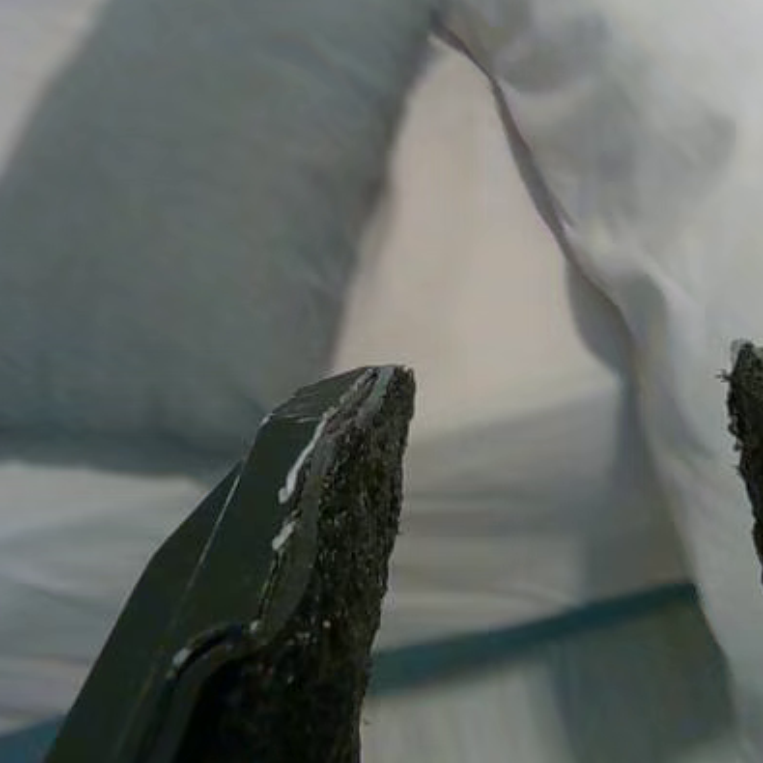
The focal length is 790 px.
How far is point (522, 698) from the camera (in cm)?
81.2
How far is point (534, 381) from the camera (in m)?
0.455
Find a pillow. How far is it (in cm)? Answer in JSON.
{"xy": [151, 267], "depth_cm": 39.7}
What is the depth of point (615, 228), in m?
0.423
